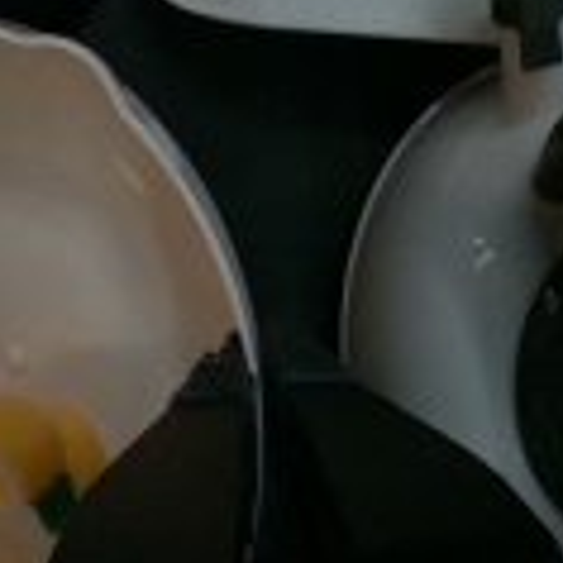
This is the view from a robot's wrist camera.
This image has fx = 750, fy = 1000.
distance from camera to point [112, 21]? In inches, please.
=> 9.0
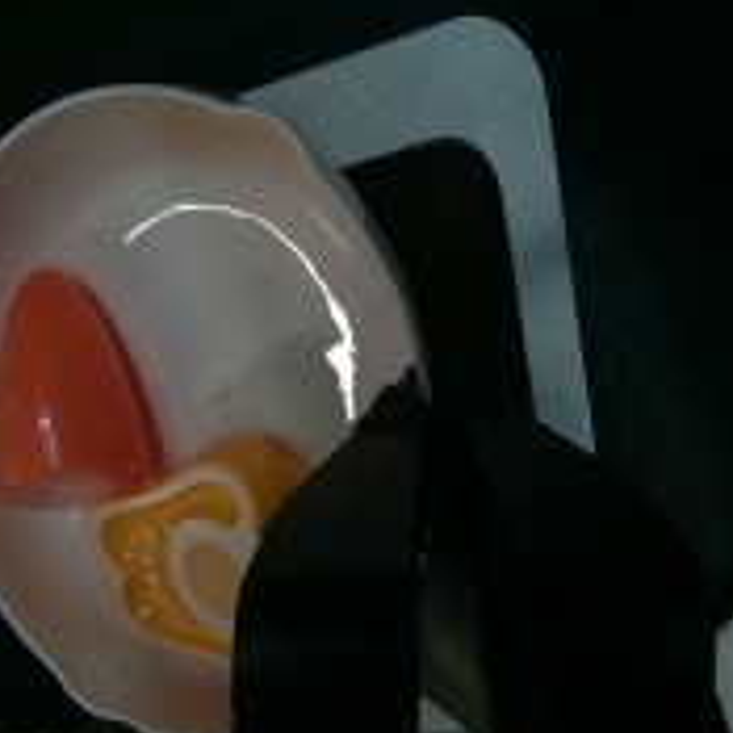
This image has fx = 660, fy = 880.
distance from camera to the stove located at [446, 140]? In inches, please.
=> 6.4
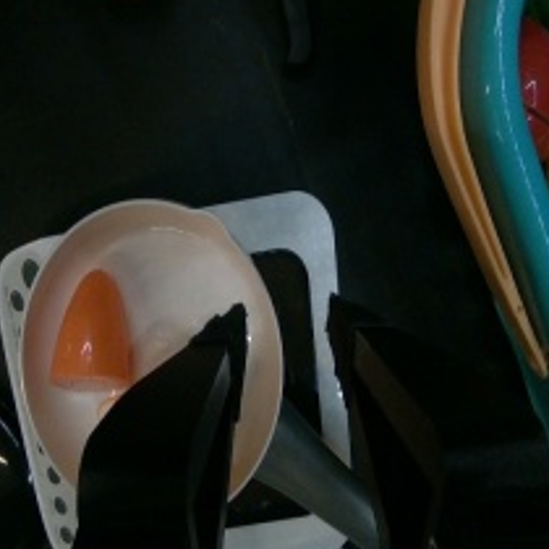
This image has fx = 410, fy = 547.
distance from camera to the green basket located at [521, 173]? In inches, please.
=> 4.2
